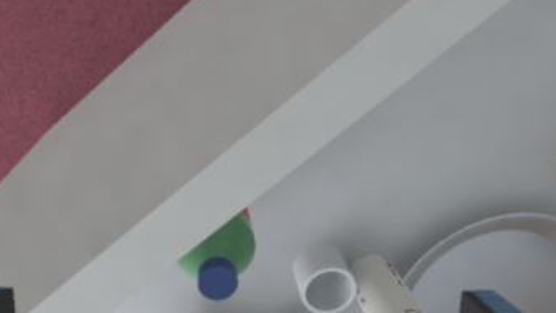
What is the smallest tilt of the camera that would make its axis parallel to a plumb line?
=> 23°
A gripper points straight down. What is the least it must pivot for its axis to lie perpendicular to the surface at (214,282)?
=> 0°
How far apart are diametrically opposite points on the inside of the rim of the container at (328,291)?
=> 51 mm
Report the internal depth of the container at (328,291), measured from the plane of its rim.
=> 44 mm
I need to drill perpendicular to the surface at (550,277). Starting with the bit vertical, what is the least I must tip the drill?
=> 0°
